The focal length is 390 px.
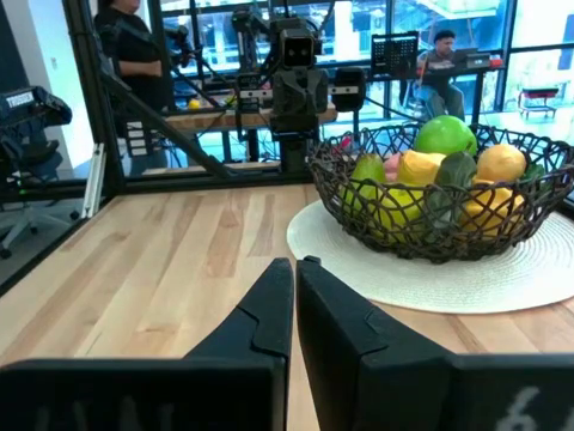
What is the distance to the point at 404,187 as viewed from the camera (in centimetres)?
39.6

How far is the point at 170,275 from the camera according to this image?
1.496 ft

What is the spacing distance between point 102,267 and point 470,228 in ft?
1.420

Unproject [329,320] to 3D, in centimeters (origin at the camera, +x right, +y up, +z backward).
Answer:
(0.8, -1.9, -7.2)

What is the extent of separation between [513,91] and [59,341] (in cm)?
440.7

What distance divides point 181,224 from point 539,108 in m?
4.268

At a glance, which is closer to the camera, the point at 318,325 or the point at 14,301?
the point at 318,325

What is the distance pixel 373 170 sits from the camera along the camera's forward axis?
507mm

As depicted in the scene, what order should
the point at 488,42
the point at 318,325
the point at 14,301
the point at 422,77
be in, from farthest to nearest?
the point at 488,42
the point at 422,77
the point at 14,301
the point at 318,325

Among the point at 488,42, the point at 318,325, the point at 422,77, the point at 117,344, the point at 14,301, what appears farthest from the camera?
the point at 488,42

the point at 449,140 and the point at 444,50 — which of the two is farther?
the point at 444,50

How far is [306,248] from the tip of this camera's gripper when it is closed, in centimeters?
38.6

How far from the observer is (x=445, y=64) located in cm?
259.9

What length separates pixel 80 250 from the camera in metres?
0.528

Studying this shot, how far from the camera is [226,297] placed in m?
0.410

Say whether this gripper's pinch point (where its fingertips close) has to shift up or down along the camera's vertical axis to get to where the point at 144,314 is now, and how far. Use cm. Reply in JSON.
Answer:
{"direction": "down", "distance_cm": 8.2}

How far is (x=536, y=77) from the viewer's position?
3.766 m

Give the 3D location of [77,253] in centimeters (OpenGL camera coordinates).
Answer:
(-29.4, -5.3, -52.4)

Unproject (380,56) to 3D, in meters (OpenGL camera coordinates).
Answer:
(0.618, 1.051, -2.618)

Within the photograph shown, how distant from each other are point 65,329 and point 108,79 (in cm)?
47.6

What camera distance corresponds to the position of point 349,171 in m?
0.533

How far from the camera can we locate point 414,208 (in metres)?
0.417

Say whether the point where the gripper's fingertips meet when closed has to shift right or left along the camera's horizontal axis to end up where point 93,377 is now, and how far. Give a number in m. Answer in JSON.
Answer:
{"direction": "left", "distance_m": 0.021}

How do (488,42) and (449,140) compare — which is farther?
(488,42)

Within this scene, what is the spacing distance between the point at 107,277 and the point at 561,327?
0.467 m

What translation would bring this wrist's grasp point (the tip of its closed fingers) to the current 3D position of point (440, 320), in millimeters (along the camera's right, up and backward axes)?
(134, -76, -249)

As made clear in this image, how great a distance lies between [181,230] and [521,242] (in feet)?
1.459
